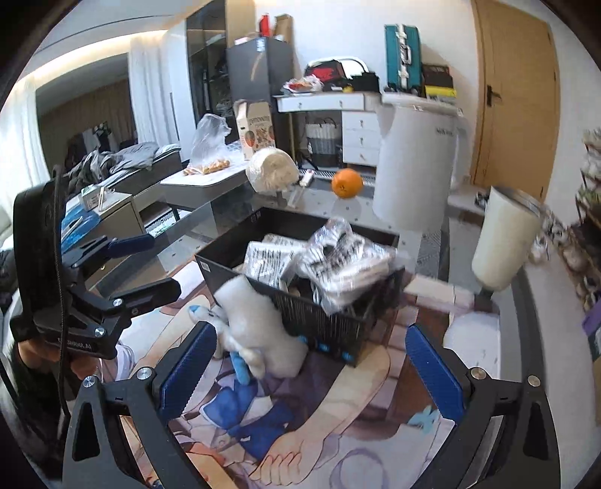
- What depth does the camera see the white tumbler at column 503, row 241 at? Give it in cm. Use a full sentence.
- Looking through the camera, the white tumbler at column 503, row 241 is about 20.5 cm away.
- Of the two, pixel column 120, row 302 and the box at column 330, row 331, which one is farther back? Use a full sentence.
- Of the pair pixel column 120, row 302 and the box at column 330, row 331, the one farther out is the box at column 330, row 331.
- distance from camera to pixel column 216, row 201? Give it in cm. Answer in a sentence.
- The distance between the camera and pixel column 216, row 201 comes out to 52.6 cm.
- The white tumbler at column 503, row 241 and the box at column 330, row 331: distance? Give it in cm. Use a full sentence.
- Taking depth into account, the white tumbler at column 503, row 241 and the box at column 330, row 331 are 23.0 cm apart.
- Let me know the depth of pixel column 160, row 201. Give it in cm. Use a full sentence.
- Looking through the camera, pixel column 160, row 201 is about 161.9 cm away.
- Which would the camera see as farther away: pixel column 272, row 304 or pixel column 196, row 222? Use a full sentence.
- Of pixel column 272, row 304 and pixel column 196, row 222, the more remote from the camera is pixel column 196, row 222.
- Taking pixel column 395, row 372 as the reference, how far behind it is pixel column 344, row 89 in depth? Give it in cm. Use a full sentence.
- The difference in camera distance, pixel column 344, row 89 minus pixel column 395, row 372, is 134.1 cm.
- how far apart pixel column 196, row 222 and pixel column 120, row 302
Give it in cm. Use a full sentence.
- The estimated distance from pixel column 120, row 302 to pixel column 196, row 222 is 37.6 cm.
